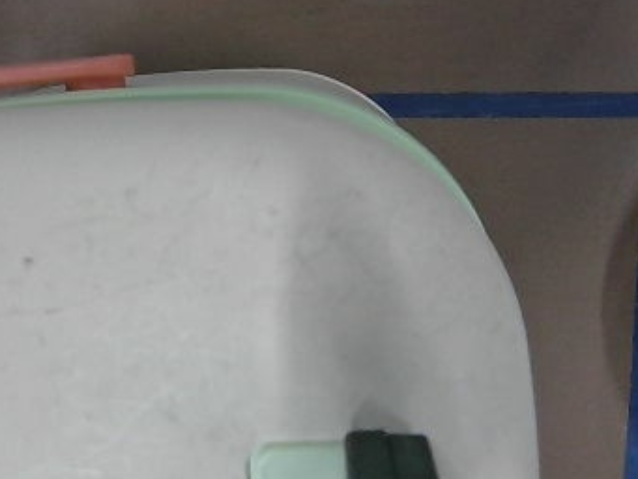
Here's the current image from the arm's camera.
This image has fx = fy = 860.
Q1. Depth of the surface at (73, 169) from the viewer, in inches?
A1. about 6.9 in

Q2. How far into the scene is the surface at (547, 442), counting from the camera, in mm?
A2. about 386 mm

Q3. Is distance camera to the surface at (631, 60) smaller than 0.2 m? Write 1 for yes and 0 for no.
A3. 0

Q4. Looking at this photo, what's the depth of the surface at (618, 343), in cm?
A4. about 37.3 cm

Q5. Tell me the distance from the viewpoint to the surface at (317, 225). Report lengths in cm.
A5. about 17.3 cm

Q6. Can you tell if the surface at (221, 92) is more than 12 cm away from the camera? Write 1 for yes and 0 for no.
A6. 1

